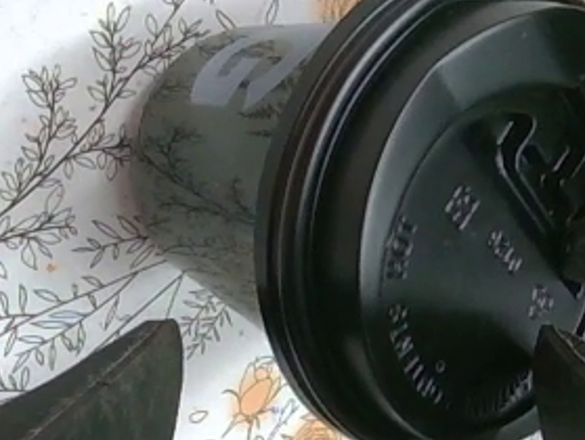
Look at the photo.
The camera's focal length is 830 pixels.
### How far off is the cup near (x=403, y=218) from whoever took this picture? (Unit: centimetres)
Around 12cm.

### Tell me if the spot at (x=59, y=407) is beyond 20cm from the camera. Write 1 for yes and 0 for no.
0

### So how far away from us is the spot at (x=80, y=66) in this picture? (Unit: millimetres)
It's roughly 192mm from the lens.

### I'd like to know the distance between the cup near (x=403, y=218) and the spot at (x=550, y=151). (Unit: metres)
~0.04m

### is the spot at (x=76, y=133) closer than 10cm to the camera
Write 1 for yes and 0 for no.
0

